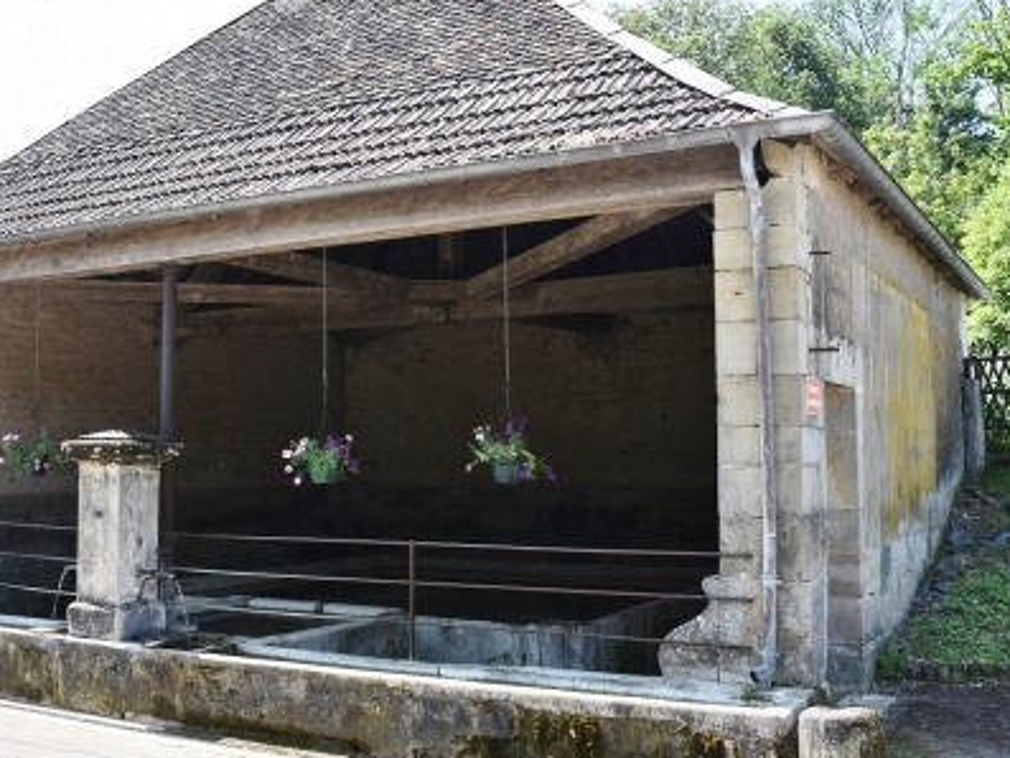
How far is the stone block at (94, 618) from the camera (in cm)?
787.1
